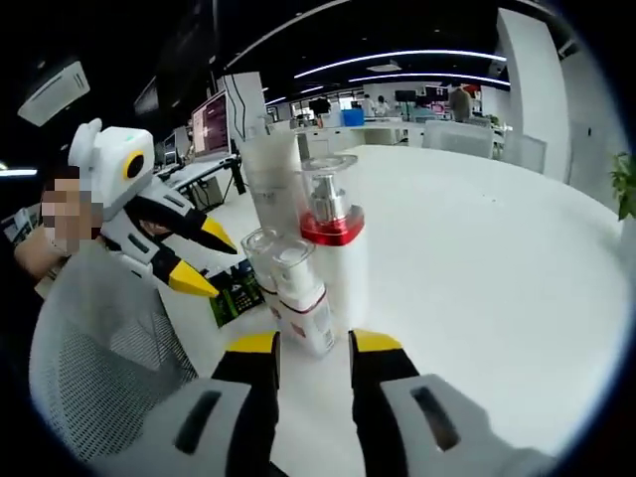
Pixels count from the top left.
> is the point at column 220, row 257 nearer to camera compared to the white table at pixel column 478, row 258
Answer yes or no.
no
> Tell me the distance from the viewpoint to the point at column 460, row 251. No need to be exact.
around 26 cm
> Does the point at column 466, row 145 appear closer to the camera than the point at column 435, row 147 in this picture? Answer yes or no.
yes
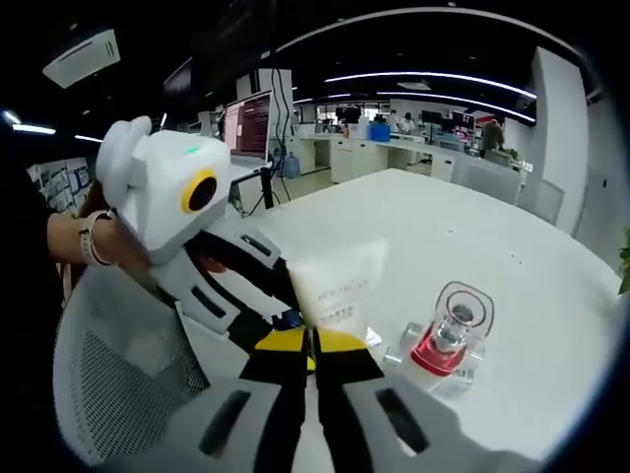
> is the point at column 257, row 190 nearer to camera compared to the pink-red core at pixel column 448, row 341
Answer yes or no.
no
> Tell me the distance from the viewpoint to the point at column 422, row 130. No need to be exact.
around 410 cm
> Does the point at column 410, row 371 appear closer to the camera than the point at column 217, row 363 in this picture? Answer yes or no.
yes
